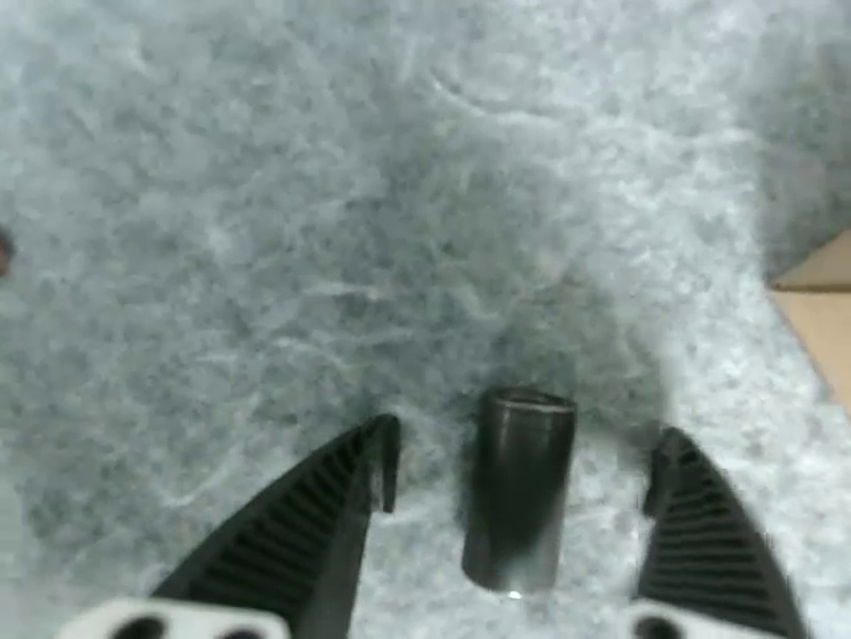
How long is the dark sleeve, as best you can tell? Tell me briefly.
It's 3.4 centimetres long.
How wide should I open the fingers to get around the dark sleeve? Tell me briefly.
Around 1.6 centimetres across.
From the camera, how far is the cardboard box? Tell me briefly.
10.3 centimetres or so.
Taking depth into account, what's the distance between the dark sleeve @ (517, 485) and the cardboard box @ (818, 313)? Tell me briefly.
Best guess: 5.9 centimetres.
